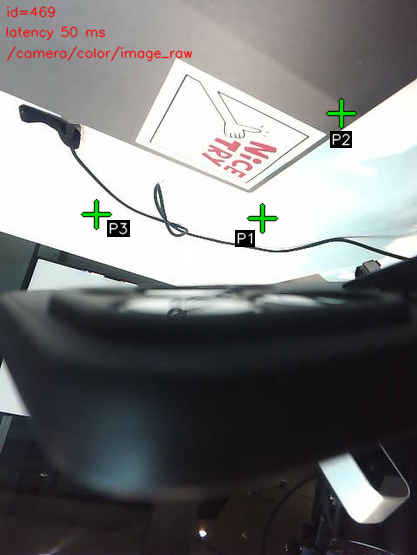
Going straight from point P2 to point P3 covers 38 centimeters.
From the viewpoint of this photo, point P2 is 20 centimeters away.
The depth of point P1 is 40 centimeters.
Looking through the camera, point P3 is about 52 centimeters away.
